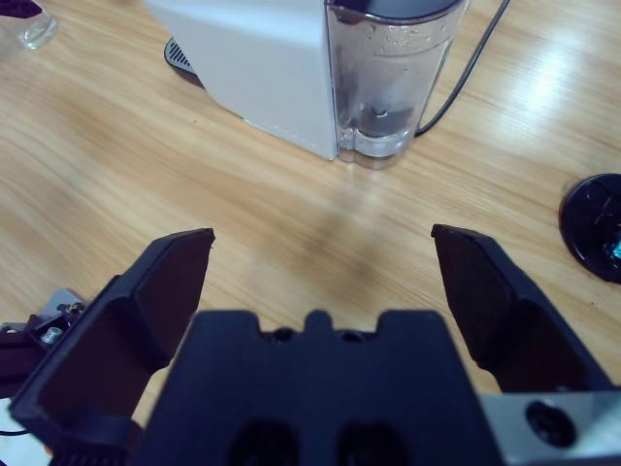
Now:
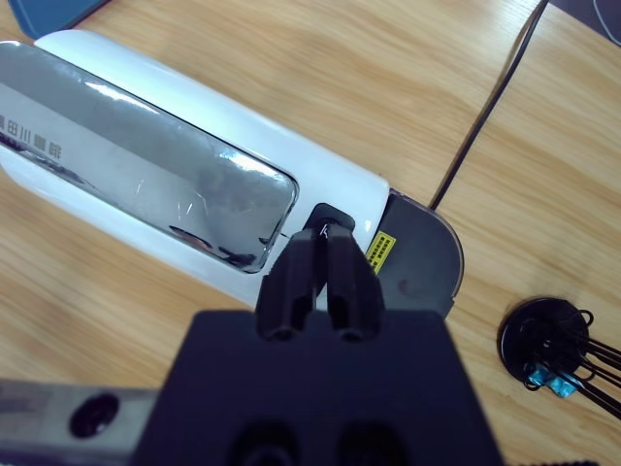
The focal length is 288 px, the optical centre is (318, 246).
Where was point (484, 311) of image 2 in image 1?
[537, 192]
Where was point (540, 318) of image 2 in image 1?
[609, 195]
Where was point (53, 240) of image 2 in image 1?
[83, 132]
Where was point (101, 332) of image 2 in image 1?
[99, 217]
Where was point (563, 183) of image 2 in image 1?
[592, 70]
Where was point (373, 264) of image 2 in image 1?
out of view
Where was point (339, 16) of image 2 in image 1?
out of view
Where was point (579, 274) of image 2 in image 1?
out of view
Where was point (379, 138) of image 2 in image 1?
hidden
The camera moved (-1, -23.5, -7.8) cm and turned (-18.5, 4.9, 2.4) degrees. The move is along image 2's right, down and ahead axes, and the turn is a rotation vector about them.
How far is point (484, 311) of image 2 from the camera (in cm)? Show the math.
In image 1: (537, 192)
Lens distortion: small
With the camera's turn undone = (537, 192) rotated by (18.5, -4.9, -2.4) degrees = (520, 83)
Parallax in y = 83 - 311 = -228 px
Pixels from centre = 83 - 246 = -163 px
Depth = (focal length * move down - pixels from centre * move ahead) / parallax = (288 * (-23.5) - (-163) * (-7.8)) / (-228) = (-6768 - 1271.4) / (-228) = -8039.4 / (-228) = 35.3 cm
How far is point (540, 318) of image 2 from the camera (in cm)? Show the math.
In image 1: (609, 195)
Lens distortion: too large to triangulate
Depth by eye ~ 34.1 cm
